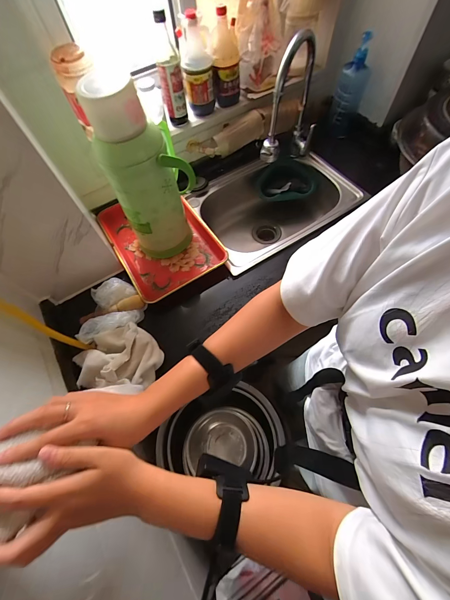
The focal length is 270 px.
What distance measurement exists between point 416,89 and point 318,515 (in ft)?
3.92

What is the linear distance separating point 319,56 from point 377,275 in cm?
107.6

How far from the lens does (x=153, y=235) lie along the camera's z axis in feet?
2.30

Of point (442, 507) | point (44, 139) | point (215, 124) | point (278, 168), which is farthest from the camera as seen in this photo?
point (278, 168)

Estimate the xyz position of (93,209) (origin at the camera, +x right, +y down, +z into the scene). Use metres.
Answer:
(-0.417, -0.286, 0.841)

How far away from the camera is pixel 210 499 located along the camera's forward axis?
27.7cm

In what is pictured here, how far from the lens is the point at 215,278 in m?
0.72

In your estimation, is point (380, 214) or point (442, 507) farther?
point (380, 214)

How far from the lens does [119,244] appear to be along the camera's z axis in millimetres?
813

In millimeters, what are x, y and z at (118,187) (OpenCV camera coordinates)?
(-230, -244, 574)

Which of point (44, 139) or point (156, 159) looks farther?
point (44, 139)

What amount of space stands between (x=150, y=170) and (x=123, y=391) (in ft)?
1.43

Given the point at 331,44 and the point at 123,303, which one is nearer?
the point at 123,303

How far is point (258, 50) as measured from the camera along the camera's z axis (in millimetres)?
783

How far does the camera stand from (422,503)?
17.2 cm

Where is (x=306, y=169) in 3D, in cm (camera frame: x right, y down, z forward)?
(29.3, -46.8, 94.8)

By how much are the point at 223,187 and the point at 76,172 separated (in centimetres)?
45.6

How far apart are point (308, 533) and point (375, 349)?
0.20 meters

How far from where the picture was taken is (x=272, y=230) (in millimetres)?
1008

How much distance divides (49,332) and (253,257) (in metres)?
0.53

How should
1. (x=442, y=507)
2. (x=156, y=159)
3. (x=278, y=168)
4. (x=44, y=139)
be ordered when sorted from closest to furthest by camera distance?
1. (x=442, y=507)
2. (x=156, y=159)
3. (x=44, y=139)
4. (x=278, y=168)

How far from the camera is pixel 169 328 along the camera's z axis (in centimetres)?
68.6

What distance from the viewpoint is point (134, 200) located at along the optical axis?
0.60 meters
